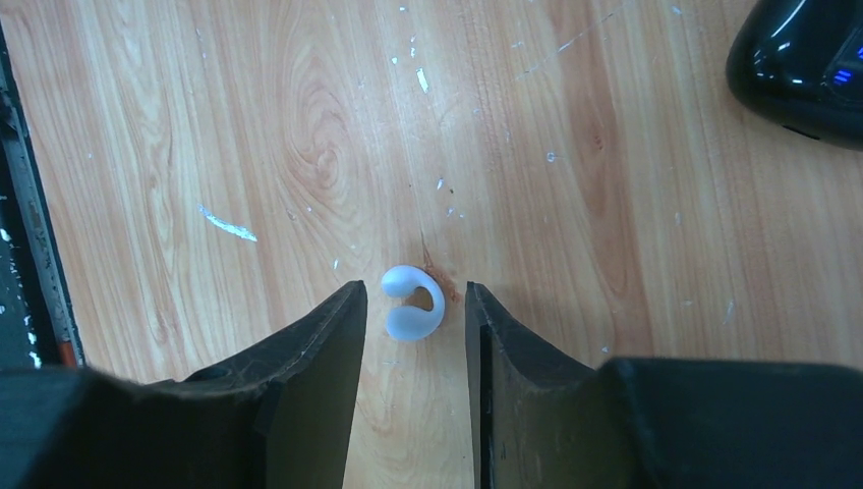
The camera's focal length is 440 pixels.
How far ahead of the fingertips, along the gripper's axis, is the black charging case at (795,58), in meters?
0.026 meters.
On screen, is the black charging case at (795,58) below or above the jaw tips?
Above.
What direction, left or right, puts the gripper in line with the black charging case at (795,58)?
Right.
